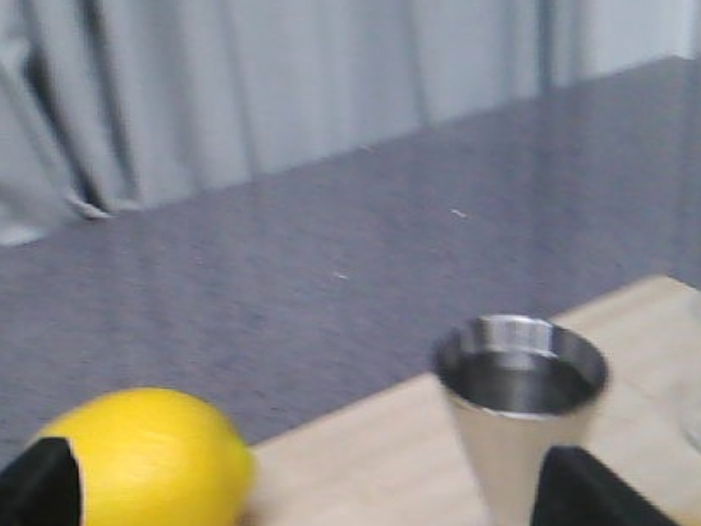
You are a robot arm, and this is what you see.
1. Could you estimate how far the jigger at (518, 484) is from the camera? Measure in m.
0.232
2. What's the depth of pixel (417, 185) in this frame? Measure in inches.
26.9
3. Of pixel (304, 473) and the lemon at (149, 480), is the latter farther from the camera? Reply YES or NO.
NO
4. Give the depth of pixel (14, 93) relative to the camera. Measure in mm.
559
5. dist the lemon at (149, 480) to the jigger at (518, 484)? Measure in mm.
126
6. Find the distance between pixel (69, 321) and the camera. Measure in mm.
517
